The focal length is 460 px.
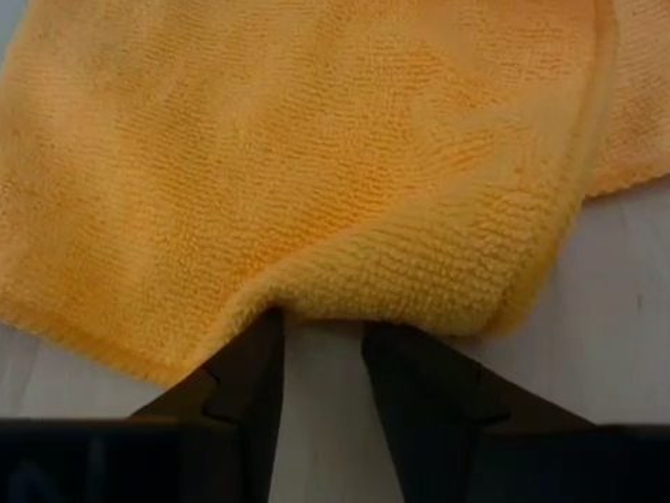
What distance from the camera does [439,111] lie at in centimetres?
11.5

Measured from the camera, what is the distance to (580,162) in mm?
101

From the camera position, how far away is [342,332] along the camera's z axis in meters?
0.10

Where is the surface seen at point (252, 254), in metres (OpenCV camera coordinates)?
(-0.020, 0.001, 0.109)

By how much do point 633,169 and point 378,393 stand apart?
0.249 feet

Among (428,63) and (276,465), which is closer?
(276,465)

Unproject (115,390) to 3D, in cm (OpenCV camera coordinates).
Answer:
(-5.3, 3.4, 10.6)

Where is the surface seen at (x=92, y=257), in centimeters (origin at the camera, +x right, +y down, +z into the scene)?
(-6.2, 0.1, 11.2)

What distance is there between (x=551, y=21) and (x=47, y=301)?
0.468ft

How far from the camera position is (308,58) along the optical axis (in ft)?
0.41

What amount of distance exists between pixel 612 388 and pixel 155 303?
102 millimetres

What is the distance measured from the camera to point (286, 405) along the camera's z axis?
101mm

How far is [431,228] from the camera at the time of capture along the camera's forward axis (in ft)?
0.31

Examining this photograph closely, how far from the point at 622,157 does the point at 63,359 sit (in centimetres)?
14.2

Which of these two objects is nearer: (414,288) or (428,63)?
(414,288)

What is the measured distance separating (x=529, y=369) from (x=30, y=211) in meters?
0.13

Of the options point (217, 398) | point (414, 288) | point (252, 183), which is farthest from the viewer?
point (252, 183)

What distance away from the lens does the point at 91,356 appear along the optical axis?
106 mm

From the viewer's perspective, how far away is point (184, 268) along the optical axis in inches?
4.29

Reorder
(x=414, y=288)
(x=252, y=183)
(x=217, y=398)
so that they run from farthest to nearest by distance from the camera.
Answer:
(x=252, y=183) > (x=414, y=288) > (x=217, y=398)

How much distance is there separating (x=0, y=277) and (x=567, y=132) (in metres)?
0.14

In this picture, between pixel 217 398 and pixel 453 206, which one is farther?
pixel 453 206

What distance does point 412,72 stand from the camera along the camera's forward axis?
120 mm
